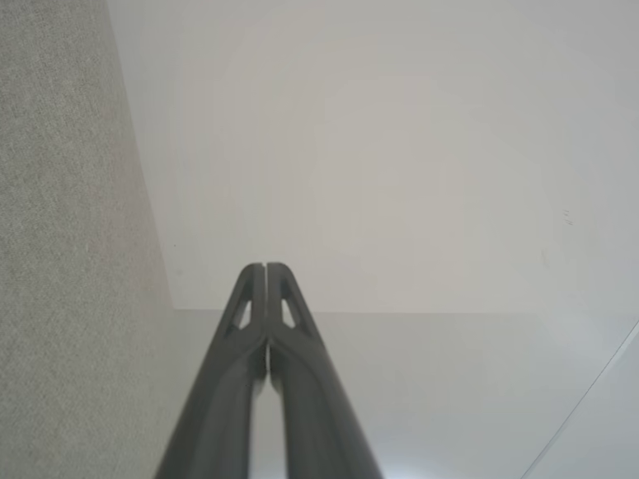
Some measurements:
Point [425, 171] and point [84, 428] differ in depth, and the closer of them is point [84, 428].
Weighing point [312, 25] against point [248, 171] for camera distance, the nearer is point [312, 25].
Judging by eye, point [162, 140] is 23.0 in from the camera.
Judging by eye, point [129, 443] is 13.5 in from the camera.
Relative to the camera, point [42, 49] sits at a depth of 7.6 in.
